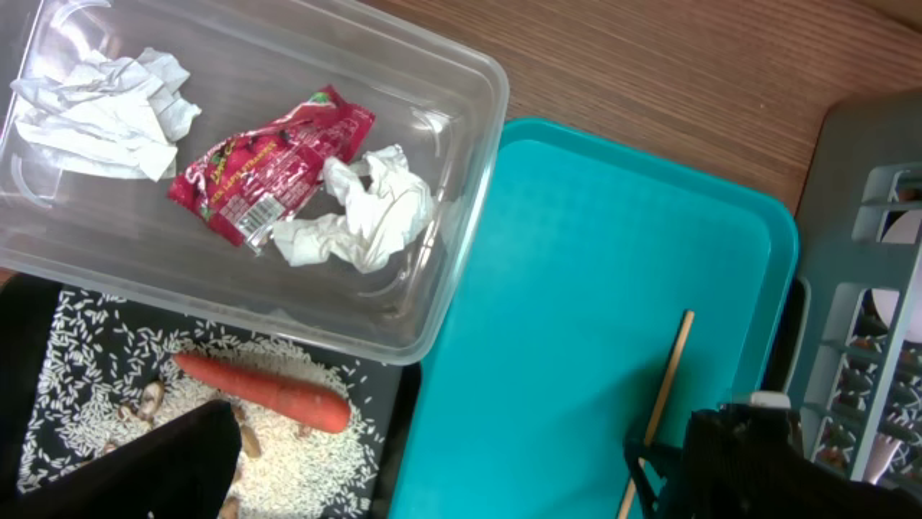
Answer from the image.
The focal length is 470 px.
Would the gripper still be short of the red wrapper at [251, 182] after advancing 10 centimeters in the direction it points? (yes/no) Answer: yes
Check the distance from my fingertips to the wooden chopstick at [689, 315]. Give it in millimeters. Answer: 375 millimeters
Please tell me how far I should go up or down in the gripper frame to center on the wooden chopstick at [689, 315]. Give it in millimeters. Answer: 152 millimeters down
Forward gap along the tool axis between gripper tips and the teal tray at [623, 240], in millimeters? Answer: 295 millimeters
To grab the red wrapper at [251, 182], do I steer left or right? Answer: left
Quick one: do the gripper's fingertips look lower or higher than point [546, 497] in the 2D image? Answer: higher
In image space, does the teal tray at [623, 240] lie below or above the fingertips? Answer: above
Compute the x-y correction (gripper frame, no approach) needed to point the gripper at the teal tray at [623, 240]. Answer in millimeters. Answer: 137 millimeters right and 87 millimeters down
